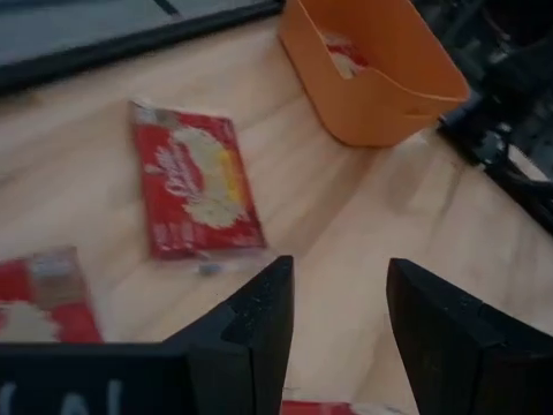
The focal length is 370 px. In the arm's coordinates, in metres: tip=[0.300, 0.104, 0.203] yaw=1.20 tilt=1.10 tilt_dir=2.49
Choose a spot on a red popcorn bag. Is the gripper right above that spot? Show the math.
Red popcorn bag: pixel (16, 301)
Going straight down, the gripper lands at: (180, 406)
Error right in the picture ≈ -0.114 m
Error up in the picture ≈ 0.043 m
Picture right, in the arm's axes = (cos(yaw), sin(yaw)) = (cos(1.20), sin(1.20)) = (0.362, 0.932)
Picture up, in the arm's axes = (-sin(yaw), cos(yaw)) = (-0.932, 0.362)
Move = error right * picture right + error up * picture up = -0.114 * (0.362, 0.932) + 0.043 * (-0.932, 0.362) = (-0.081, -0.091) m
Goal = tip + move = (0.300, 0.104) + (-0.081, -0.091) = (0.219, 0.013) m
Distance to move = sqrt((-0.081)^2 + (-0.091)^2) = 0.122 m
Lined up (within 0.02 m)? 0.122 >= 0.02, so no
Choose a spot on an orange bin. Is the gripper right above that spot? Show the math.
Orange bin: pixel (380, 105)
Going straight down, the gripper lands at: (180, 406)
Error right in the picture ≈ 0.138 m
Error up in the picture ≈ 0.313 m
Picture right, in the arm's axes = (cos(yaw), sin(yaw)) = (cos(1.20), sin(1.20)) = (0.362, 0.932)
Picture up, in the arm's axes = (-sin(yaw), cos(yaw)) = (-0.932, 0.362)
Move = error right * picture right + error up * picture up = 0.138 * (0.362, 0.932) + 0.313 * (-0.932, 0.362) = (-0.242, 0.242) m
Goal = tip + move = (0.300, 0.104) + (-0.242, 0.242) = (0.058, 0.346) m
Distance to move = sqrt((-0.242)^2 + 0.242^2) = 0.342 m
Lined up (within 0.02 m)? 0.342 >= 0.02, so no
